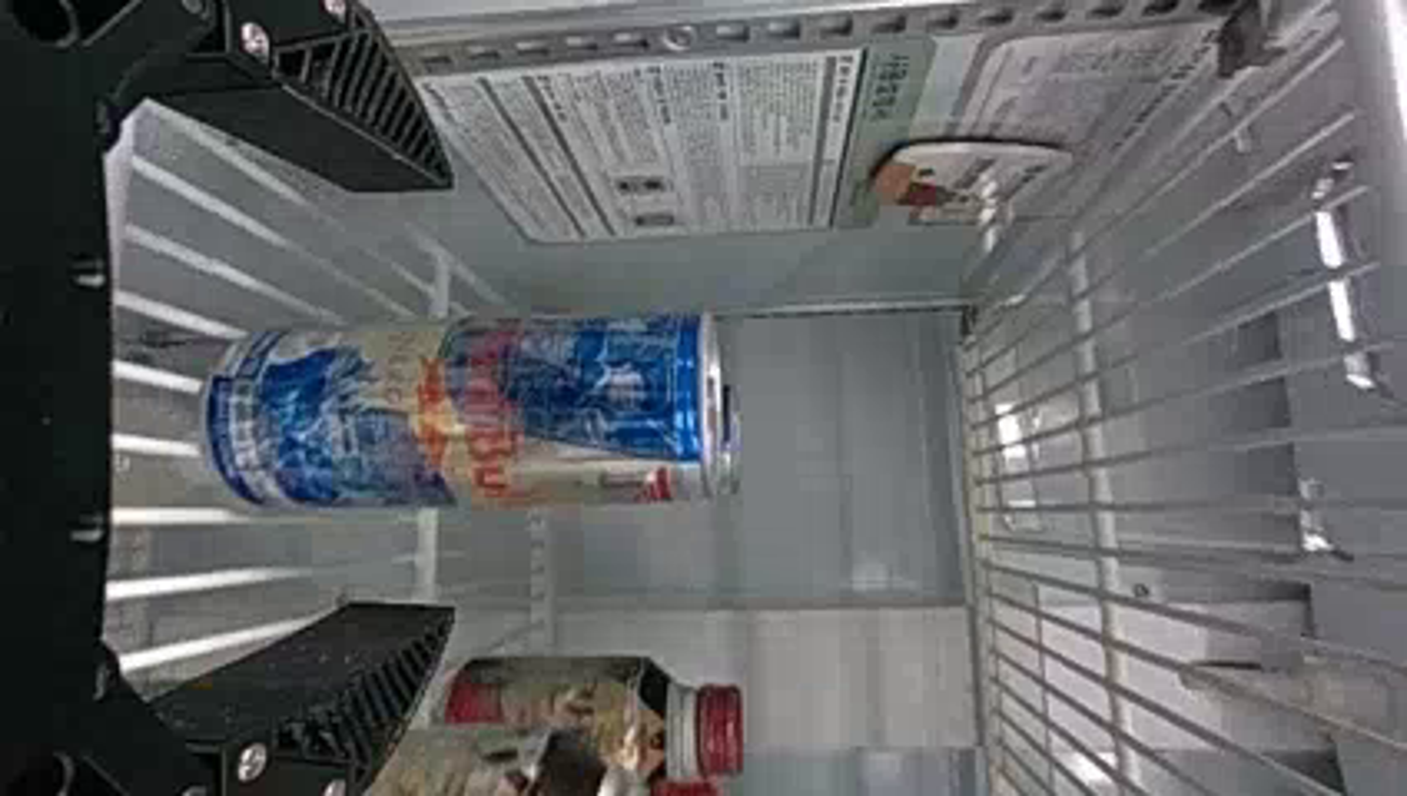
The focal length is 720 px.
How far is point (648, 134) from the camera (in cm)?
25.3
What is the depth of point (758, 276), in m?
0.407
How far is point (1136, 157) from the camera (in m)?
0.246
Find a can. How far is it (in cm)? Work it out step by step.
Location: (482, 412)
Edge pixels: (467, 320), (471, 505)
Span in pixels = √((471 - 467)² + (505 - 320)²) = 185 px
Real span ≈ 4.9 cm
Depth = focal length × real span / span in pixels = 720 × 4.9 / 185 = 19.1 cm
